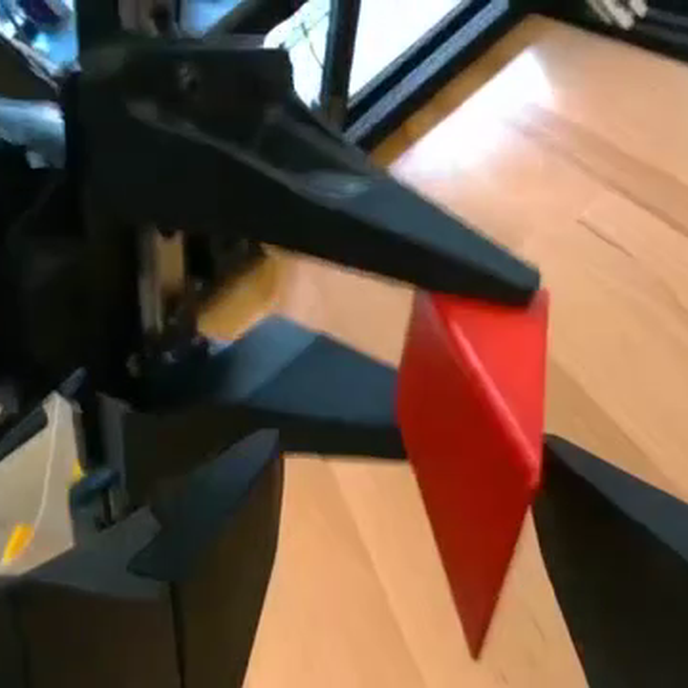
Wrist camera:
What movement along the gripper's own three axes takes its tips to the red block? Use a full sentence.
The displacement from the fingertips to the red block in the end-effector frame is 0.9 centimeters right, 1.5 centimeters up and 0.9 centimeters back.
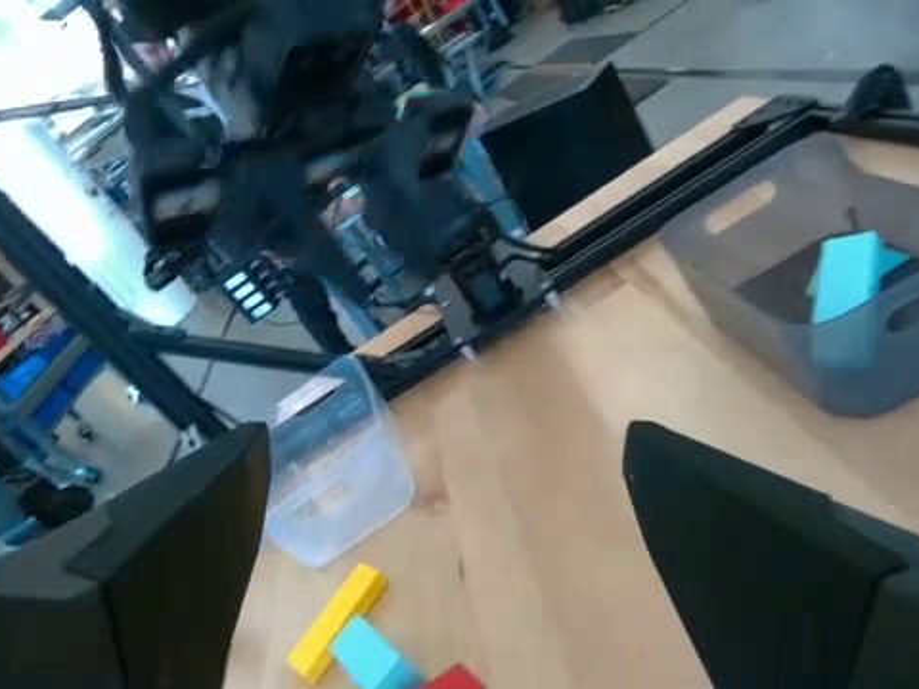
What movement along the gripper's own three axes takes its tips to the yellow block? Use a full sentence.
The displacement from the fingertips to the yellow block in the end-effector frame is 4.3 centimeters left, 28.5 centimeters down and 27.2 centimeters forward.
